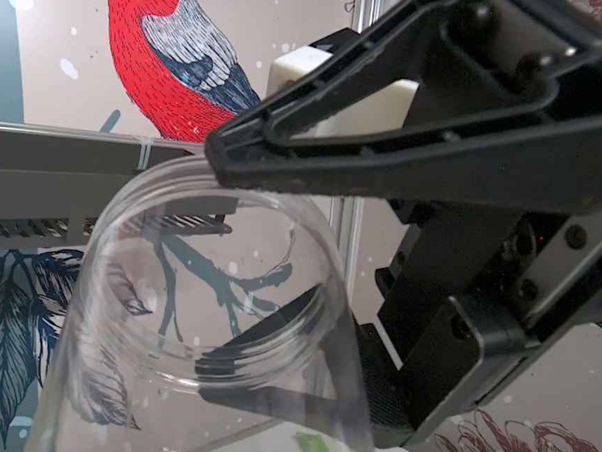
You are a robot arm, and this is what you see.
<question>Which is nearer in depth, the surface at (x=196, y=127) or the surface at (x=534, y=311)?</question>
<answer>The surface at (x=534, y=311)</answer>
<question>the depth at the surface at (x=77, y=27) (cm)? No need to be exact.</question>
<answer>52 centimetres</answer>
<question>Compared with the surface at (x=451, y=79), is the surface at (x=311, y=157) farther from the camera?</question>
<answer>No</answer>
